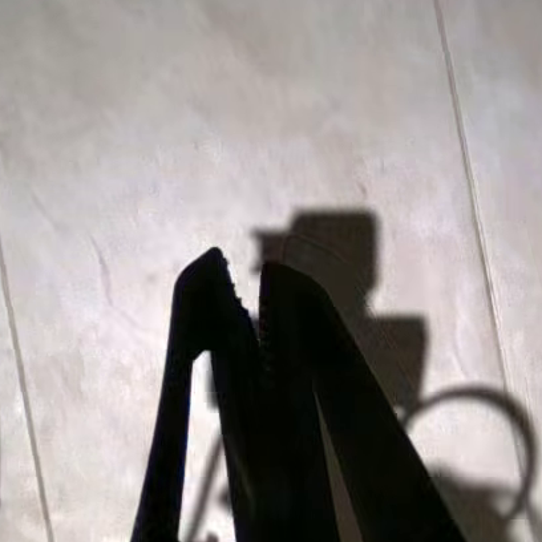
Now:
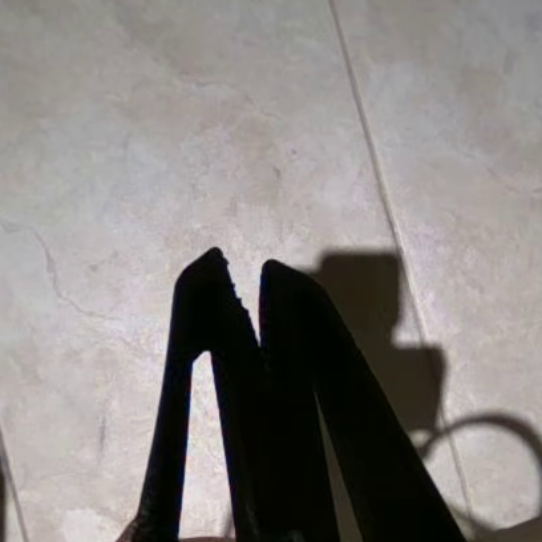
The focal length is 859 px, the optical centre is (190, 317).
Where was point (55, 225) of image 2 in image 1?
[111, 227]
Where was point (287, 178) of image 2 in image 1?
[372, 197]
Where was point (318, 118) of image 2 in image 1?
[412, 134]
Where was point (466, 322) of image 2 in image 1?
out of view
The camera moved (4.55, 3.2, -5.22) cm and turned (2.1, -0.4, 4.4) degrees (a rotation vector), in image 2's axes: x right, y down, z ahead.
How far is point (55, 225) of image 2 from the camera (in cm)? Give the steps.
Same point in image 1: (111, 227)
Lens distortion: small
Without the rotation = (111, 227) rotated by (-2.1, 0.4, -4.4) degrees = (112, 265)
Parallax in x = 112 - 55 = 57 px
Pixels from centre = 112 - 190 = -78 px
Depth = (focal length × move right - pixels from centre × move ahead) / parallax = (859 × 4.55 - (-78) × (-5.22)) / 57 = (3908.45 - 407.16) / 57 = 3501.29 / 57 = 61.4 cm
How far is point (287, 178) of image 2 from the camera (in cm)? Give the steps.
Same point in image 1: (372, 197)
Lens distortion: small
Without the rotation = (372, 197) rotated by (-2.1, 0.4, -4.4) degrees = (369, 215)
Parallax in x = 369 - 287 = 82 px
Pixels from centre = 369 - 190 = 179 px
Depth = (focal length × move right - pixels from centre × move ahead) / parallax = (859 × 4.55 - 179 × (-5.22)) / 82 = (3908.45 - (-934.38)) / 82 = 4842.83 / 82 = 59.1 cm
